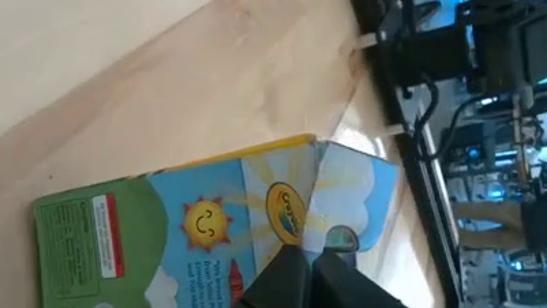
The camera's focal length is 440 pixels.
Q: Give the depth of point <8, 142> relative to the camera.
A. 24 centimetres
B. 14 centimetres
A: B
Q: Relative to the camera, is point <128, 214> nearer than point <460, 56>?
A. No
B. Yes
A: B
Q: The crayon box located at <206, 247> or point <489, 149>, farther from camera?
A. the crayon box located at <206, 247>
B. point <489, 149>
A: B
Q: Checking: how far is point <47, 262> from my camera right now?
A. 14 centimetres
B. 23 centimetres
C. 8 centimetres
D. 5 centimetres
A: A
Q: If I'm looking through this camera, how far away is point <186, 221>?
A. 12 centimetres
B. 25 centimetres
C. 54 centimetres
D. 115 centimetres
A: A
